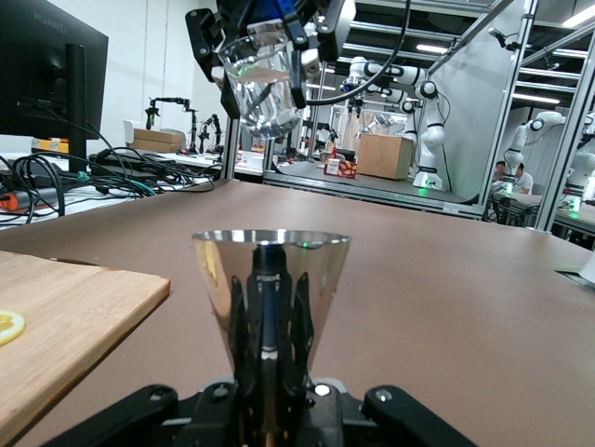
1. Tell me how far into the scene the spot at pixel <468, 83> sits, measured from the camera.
255.2 cm
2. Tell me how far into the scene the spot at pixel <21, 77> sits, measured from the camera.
80.3 cm
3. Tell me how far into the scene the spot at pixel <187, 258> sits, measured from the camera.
50.6 cm
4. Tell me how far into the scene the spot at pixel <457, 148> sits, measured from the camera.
249.1 cm
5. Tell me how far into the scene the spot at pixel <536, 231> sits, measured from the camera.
125.6 cm
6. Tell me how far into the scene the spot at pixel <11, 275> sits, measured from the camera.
34.3 cm
